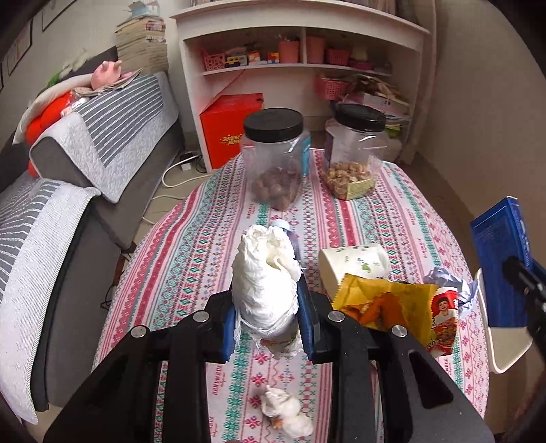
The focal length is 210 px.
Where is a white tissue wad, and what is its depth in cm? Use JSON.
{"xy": [266, 268], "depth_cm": 8.2}
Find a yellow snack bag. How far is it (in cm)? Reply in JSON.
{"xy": [387, 302], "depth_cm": 20.0}
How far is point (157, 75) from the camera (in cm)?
67.7
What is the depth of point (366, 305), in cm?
19.9
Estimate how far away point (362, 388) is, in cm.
4.1
